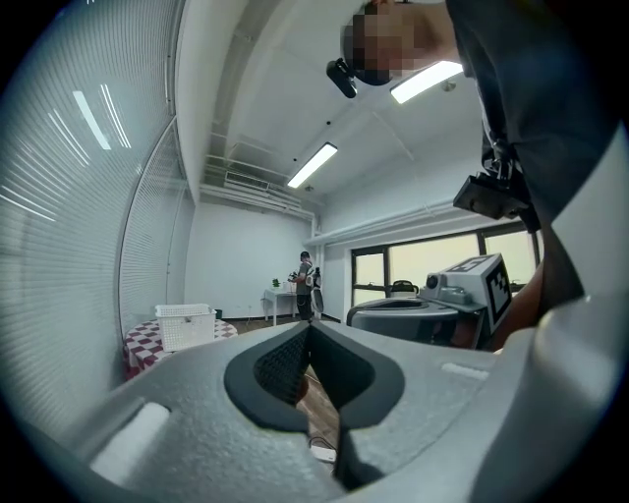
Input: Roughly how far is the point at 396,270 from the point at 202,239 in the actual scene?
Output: 402 cm
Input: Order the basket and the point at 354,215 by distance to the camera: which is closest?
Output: the basket
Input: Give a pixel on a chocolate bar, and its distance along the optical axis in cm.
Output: I can't tell, because I don't see any chocolate bar.
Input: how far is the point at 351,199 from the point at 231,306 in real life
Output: 359 cm
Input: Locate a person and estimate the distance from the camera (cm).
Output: 304,288, 253 cm
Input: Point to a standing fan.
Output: I can't answer that: there isn't a standing fan in the photo.
